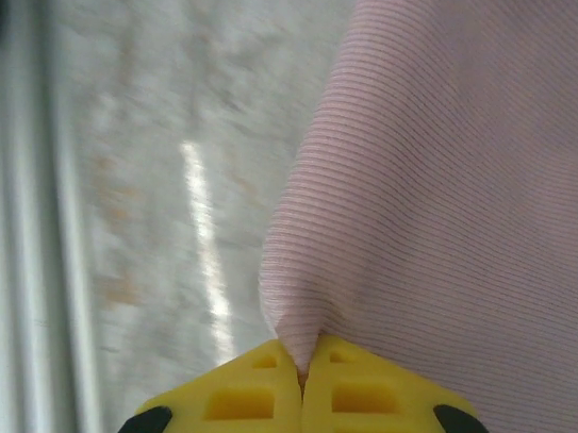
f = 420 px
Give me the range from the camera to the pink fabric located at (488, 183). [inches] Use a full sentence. The depth of the pink fabric located at (488, 183) is 4.8 in.
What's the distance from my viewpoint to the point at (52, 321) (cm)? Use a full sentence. In camera coordinates, the point at (52, 321) has a depth of 19.1 cm.
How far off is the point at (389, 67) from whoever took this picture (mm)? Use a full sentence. Looking through the camera, the point at (389, 67) is about 94 mm away.
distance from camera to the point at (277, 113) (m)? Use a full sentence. Measured from the camera, the point at (277, 113) is 0.181 m away.
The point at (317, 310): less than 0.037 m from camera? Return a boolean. false
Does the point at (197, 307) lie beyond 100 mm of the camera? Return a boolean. true
